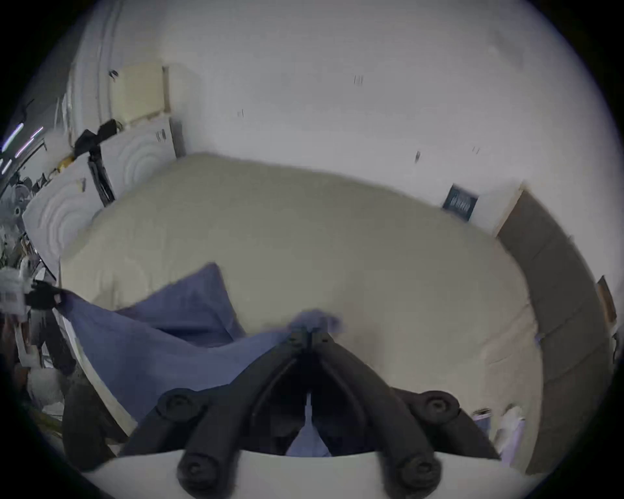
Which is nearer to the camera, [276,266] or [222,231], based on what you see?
[276,266]

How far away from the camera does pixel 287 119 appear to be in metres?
0.790

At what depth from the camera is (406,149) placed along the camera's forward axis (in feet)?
2.301

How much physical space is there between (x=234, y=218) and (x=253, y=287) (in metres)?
0.259

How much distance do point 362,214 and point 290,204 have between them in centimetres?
24.6

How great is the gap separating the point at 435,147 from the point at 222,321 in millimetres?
1000

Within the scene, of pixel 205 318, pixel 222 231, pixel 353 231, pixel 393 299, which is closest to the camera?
pixel 205 318

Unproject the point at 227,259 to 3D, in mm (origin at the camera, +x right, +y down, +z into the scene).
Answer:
(-204, 22, 412)

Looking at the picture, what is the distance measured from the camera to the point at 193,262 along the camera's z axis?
0.392 meters

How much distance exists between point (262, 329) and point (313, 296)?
12.0 centimetres

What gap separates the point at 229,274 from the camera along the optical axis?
383mm

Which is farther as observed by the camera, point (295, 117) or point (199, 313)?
point (295, 117)

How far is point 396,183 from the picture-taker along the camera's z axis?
82.7 cm

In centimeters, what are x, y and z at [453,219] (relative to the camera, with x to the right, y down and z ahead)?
(67.1, -14.5, 70.0)

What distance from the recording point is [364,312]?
351 millimetres

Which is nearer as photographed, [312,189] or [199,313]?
[199,313]

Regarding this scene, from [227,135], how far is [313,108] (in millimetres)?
590

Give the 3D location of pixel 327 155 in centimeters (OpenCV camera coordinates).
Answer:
(7.6, -48.0, 86.0)

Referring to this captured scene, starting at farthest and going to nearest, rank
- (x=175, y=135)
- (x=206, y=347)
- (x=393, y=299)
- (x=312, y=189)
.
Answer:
(x=175, y=135), (x=312, y=189), (x=393, y=299), (x=206, y=347)

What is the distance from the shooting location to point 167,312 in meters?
0.276

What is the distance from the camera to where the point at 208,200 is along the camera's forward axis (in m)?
0.592

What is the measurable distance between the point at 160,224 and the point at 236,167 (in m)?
0.514

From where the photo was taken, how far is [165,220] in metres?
0.497
